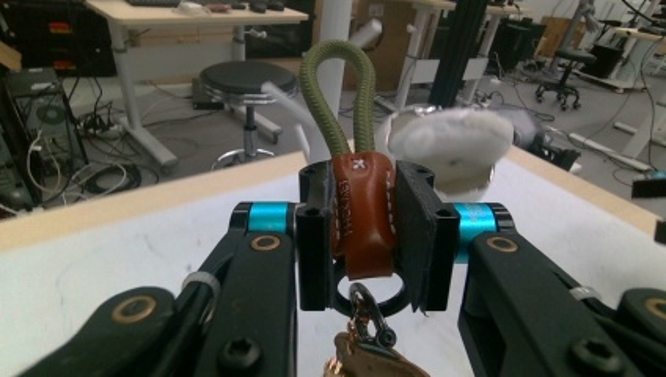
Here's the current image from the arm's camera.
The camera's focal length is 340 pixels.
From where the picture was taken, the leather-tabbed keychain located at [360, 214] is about 10 centimetres away.
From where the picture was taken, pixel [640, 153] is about 238 centimetres away.
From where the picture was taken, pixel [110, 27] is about 137 centimetres away.
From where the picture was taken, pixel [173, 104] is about 208 centimetres away.
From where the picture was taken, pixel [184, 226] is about 34 centimetres away.
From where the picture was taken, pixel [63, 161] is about 134 centimetres away.
